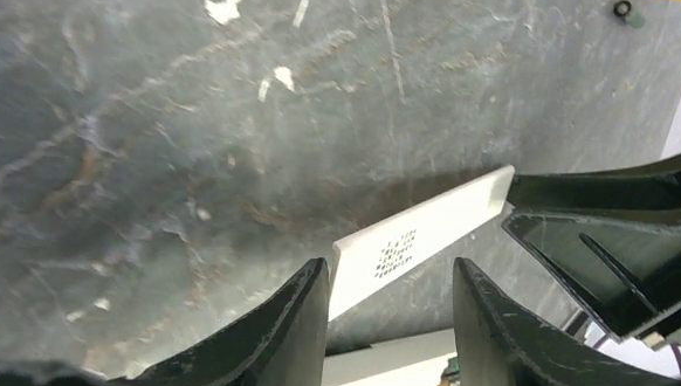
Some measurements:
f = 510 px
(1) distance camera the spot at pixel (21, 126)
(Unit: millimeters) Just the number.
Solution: 101
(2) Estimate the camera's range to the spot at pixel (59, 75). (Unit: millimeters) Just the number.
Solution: 102
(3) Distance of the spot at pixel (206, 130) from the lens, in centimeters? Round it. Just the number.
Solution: 13
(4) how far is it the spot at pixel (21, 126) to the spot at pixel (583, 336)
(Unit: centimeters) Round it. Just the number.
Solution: 59
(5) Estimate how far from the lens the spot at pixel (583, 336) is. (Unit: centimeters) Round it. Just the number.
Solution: 55
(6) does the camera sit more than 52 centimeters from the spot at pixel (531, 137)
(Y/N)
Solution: N
